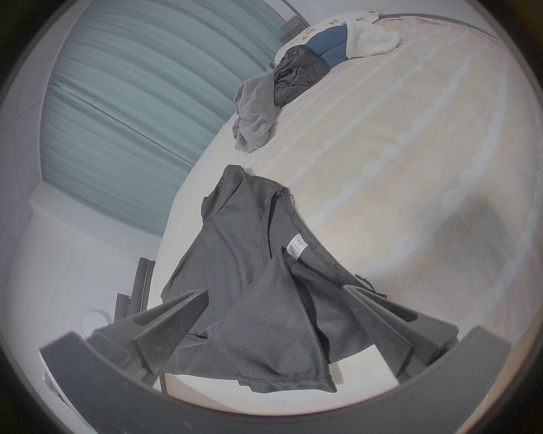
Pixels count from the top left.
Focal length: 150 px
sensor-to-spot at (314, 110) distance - 24.2 cm.
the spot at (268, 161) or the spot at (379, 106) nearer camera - The spot at (379, 106).
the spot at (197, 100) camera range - 106.7 cm.
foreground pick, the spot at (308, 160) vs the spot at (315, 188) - The spot at (315, 188).
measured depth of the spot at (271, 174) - 25.4 cm.
